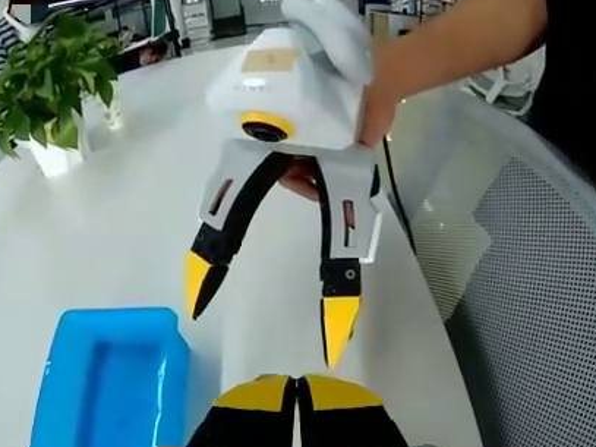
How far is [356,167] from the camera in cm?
17.6

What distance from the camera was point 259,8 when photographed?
16.008 feet

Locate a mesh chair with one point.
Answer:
[552,308]

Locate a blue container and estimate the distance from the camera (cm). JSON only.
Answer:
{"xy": [106, 396], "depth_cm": 20.1}

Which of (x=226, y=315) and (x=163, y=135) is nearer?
(x=226, y=315)

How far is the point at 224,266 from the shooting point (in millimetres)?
204

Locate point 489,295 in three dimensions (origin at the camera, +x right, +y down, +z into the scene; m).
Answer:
(0.175, 0.063, 0.237)

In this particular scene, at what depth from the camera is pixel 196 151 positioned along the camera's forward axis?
516 mm

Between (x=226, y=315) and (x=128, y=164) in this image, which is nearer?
(x=226, y=315)

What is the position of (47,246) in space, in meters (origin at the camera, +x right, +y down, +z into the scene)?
(-0.379, 0.031, 0.355)

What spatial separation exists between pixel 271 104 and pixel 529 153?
0.784 feet

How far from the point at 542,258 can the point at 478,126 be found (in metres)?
0.15

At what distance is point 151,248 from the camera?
0.34m

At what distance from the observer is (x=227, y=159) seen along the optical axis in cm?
19.3

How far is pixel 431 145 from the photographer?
34.3 centimetres

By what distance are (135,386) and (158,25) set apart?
6.312 feet

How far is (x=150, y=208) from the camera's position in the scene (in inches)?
15.73

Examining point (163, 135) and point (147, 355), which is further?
point (163, 135)

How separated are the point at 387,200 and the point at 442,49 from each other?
0.698 feet
